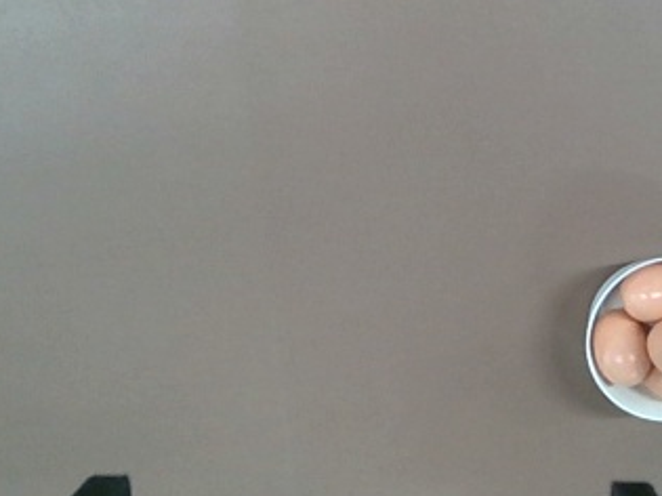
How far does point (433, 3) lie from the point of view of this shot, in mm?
The depth is 552 mm.
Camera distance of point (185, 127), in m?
The camera is 0.587 m from point (185, 127).
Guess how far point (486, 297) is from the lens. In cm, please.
I'd say 59.1 cm.
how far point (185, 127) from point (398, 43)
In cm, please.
Somewhere around 16.1 cm.
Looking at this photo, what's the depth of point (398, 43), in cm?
It's 56.0 cm away.
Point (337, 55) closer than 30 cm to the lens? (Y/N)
N
